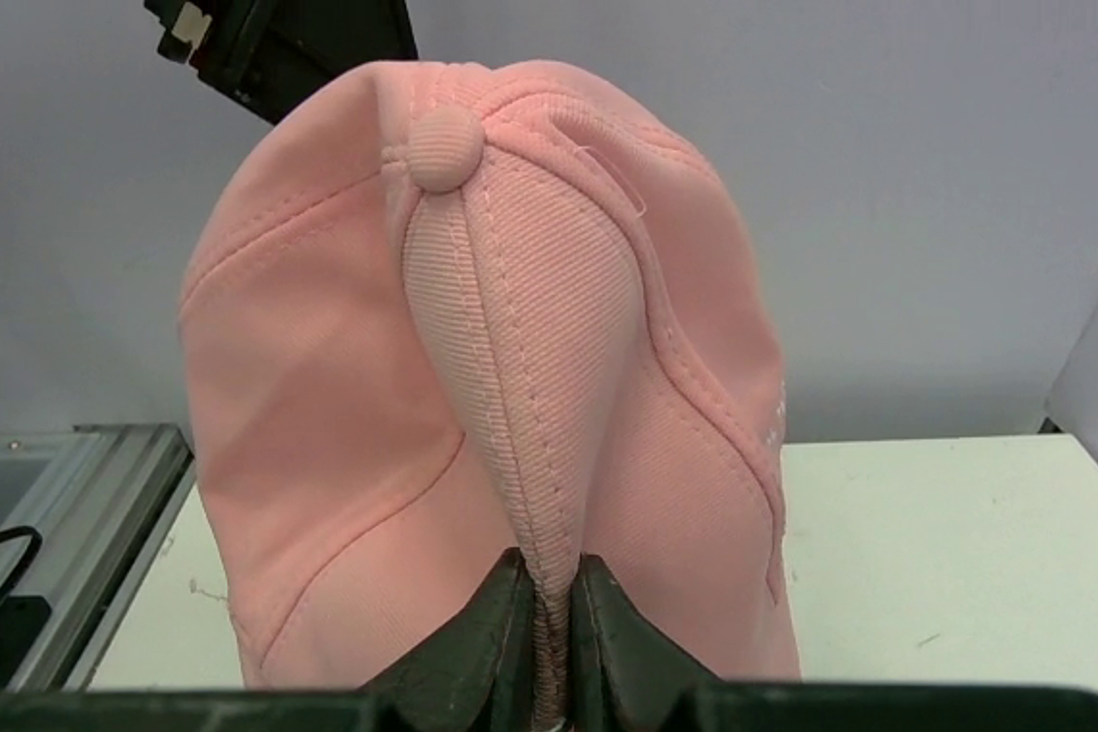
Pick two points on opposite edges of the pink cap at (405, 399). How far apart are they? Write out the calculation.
Physical span ≈ 14.1 cm
Endpoints: (193, 410), (780, 380)
Span in the image = √((780 - 193)² + (410 - 380)²) = 588 px
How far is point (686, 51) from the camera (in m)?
0.461
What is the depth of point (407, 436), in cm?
17.6
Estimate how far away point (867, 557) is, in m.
0.510
